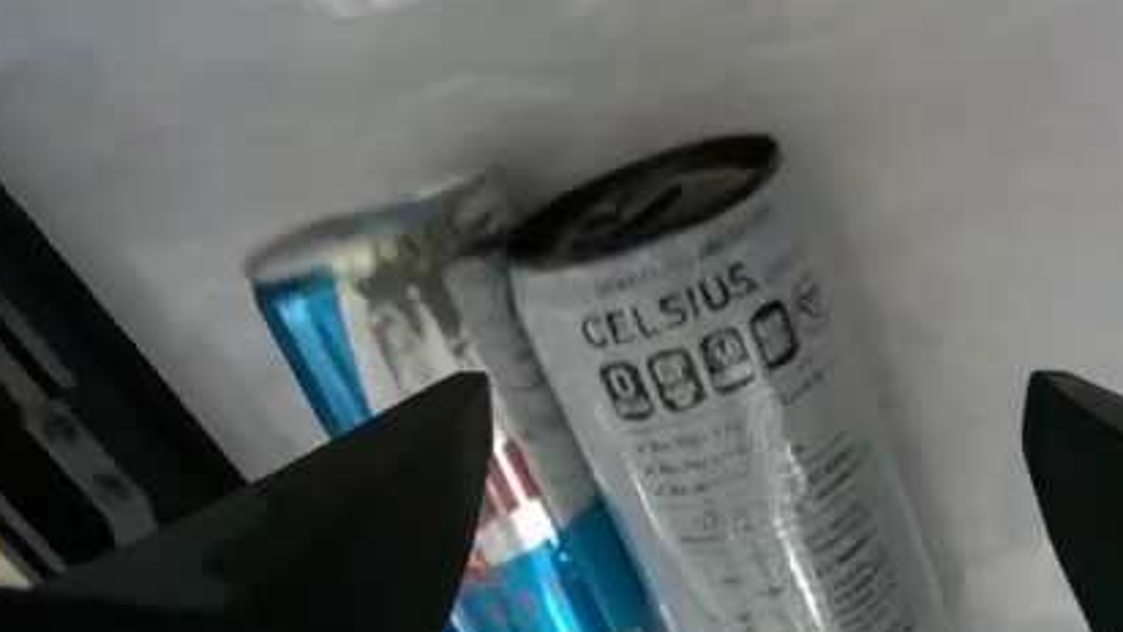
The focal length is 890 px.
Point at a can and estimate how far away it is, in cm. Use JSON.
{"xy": [680, 311], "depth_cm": 13.8}
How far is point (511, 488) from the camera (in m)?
0.159
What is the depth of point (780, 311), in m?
0.144
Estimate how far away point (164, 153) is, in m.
0.211
